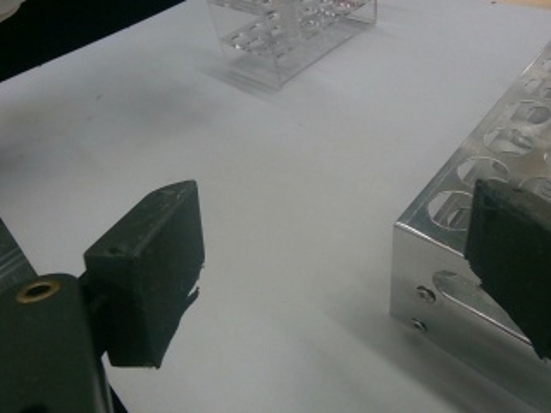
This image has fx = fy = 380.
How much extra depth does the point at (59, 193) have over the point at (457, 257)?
7.5 inches.
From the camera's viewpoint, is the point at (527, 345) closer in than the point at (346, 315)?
Yes.
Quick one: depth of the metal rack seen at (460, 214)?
5.1 inches.
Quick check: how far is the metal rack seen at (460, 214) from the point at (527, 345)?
2.0 inches.
